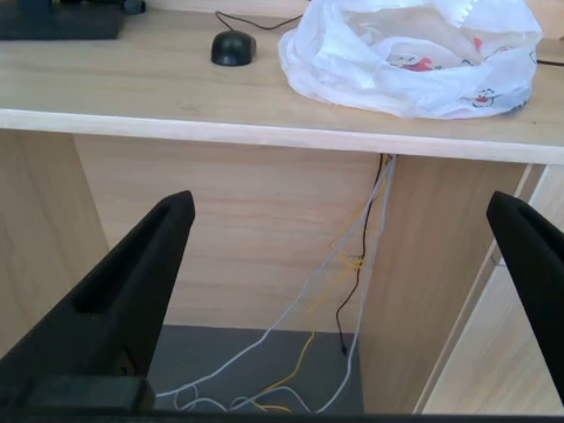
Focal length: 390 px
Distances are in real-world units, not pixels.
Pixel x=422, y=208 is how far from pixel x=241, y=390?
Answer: about 78.5 cm
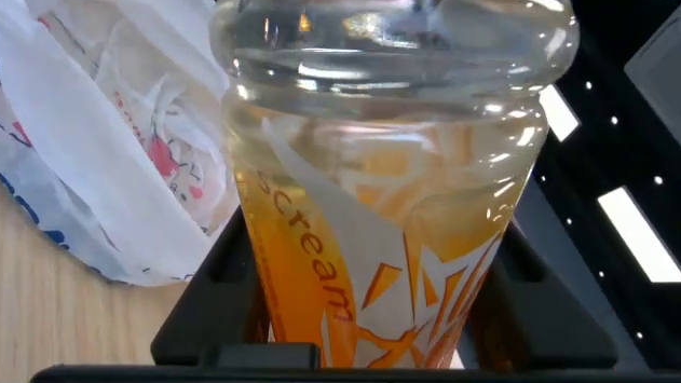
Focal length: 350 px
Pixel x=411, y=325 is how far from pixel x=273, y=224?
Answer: about 3.6 cm
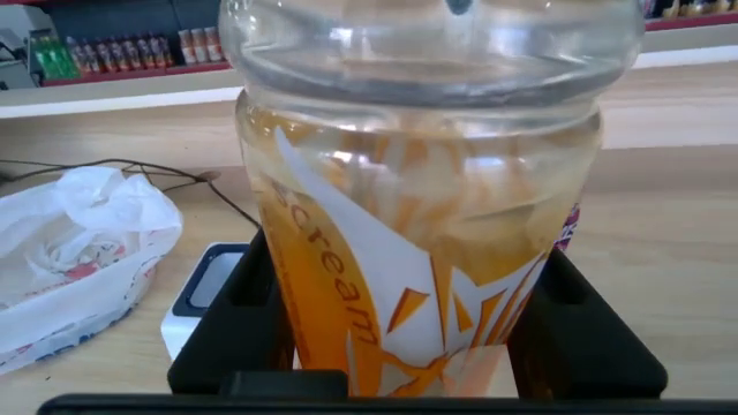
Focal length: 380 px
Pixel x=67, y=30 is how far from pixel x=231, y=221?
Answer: about 239.5 cm
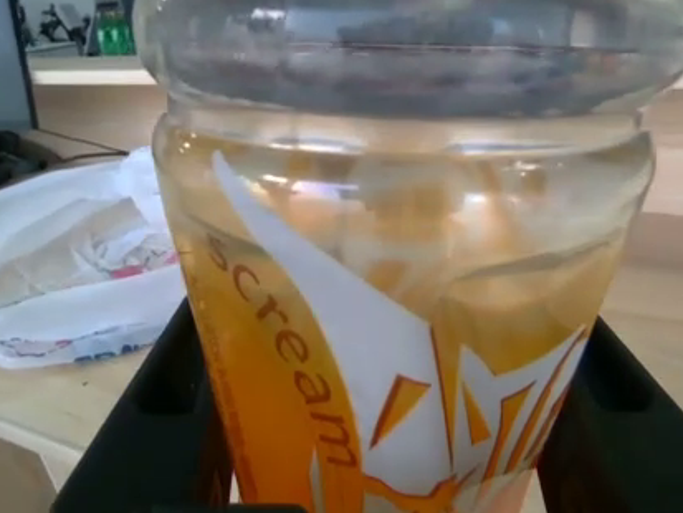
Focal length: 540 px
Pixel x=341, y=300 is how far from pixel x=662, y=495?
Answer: about 4.5 cm
